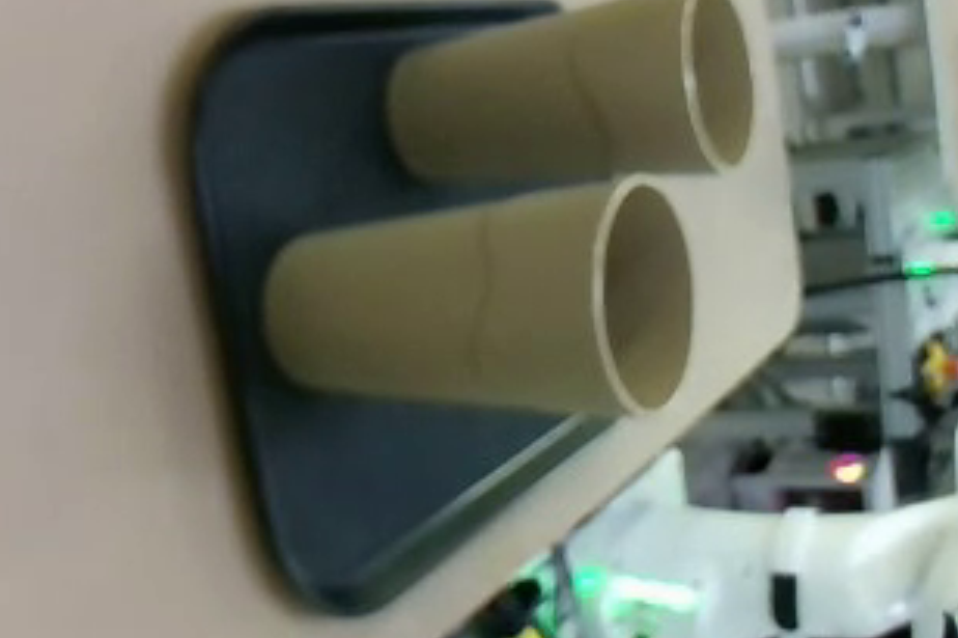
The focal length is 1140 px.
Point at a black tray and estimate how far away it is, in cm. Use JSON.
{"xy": [374, 487], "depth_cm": 50.6}
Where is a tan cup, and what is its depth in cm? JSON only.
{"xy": [539, 300], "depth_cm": 37.2}
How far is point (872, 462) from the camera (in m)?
2.596
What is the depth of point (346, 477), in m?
0.489
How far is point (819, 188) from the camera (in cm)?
249.9
